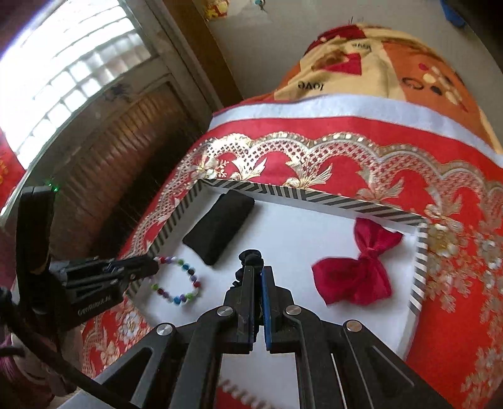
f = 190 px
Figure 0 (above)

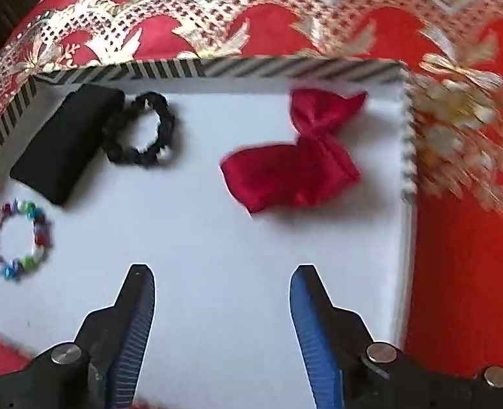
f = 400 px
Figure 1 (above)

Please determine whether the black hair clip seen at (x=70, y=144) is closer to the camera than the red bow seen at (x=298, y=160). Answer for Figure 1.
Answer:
No
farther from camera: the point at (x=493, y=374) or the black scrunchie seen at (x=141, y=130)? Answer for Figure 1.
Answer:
The black scrunchie seen at (x=141, y=130)
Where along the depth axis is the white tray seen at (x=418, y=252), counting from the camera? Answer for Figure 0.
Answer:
14.3 centimetres
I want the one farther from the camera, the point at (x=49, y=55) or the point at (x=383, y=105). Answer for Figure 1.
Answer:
The point at (x=49, y=55)
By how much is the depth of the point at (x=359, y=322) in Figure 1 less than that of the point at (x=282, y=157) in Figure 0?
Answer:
19.8 centimetres
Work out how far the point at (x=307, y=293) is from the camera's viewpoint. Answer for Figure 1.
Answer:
10.8 centimetres
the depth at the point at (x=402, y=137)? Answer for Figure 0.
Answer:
20.2 centimetres
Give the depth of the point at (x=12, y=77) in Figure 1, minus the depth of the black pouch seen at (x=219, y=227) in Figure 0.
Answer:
15.5 centimetres
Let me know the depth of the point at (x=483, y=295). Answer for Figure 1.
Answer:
19.1 centimetres
